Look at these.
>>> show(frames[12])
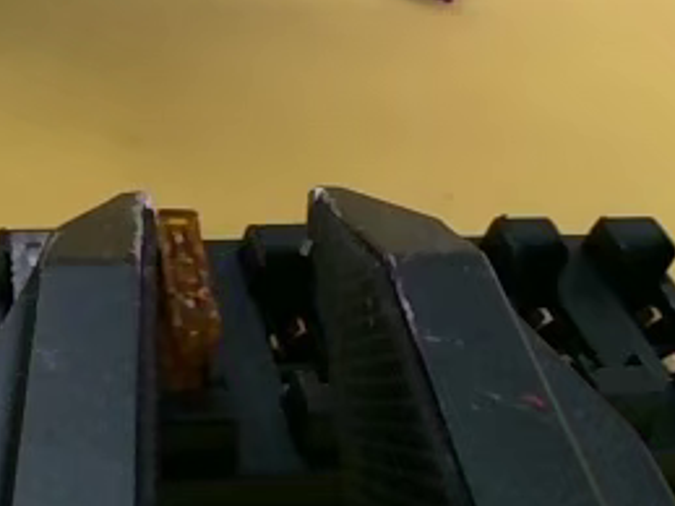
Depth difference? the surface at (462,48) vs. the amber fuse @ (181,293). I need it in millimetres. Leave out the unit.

117

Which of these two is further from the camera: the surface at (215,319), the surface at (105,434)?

surface at (215,319)

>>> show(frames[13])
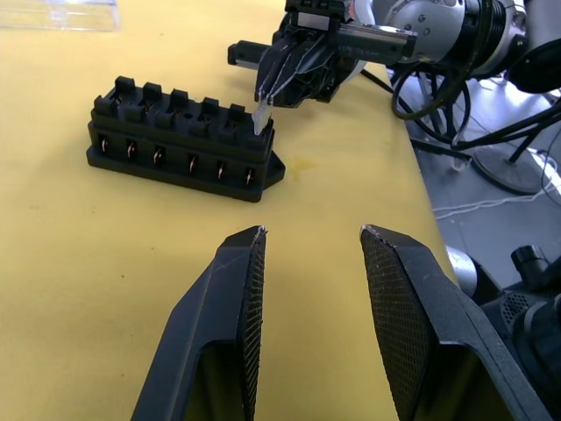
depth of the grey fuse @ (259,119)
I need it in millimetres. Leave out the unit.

187

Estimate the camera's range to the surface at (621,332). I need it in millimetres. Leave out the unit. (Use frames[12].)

134

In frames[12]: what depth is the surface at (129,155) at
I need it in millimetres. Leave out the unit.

170

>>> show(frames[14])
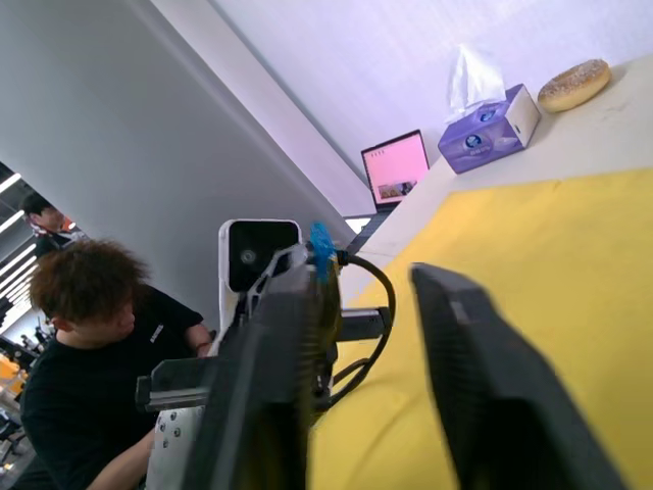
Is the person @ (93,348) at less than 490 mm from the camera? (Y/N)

N.

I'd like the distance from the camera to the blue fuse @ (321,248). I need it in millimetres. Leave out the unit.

117

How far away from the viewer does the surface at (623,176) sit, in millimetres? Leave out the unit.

364

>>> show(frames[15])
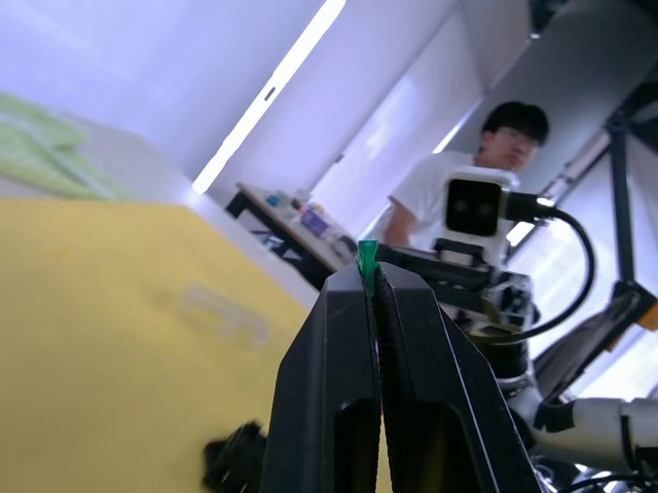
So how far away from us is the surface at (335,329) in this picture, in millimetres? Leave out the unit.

67

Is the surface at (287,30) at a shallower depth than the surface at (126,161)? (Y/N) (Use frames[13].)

N.

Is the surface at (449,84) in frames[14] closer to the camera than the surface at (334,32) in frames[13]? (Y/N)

N.

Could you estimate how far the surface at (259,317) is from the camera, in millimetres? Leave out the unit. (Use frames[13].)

78

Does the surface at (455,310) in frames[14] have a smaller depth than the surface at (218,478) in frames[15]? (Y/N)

Y.

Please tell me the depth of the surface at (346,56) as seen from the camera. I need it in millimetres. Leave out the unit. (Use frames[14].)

1197

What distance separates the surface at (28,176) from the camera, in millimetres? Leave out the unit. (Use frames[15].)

416

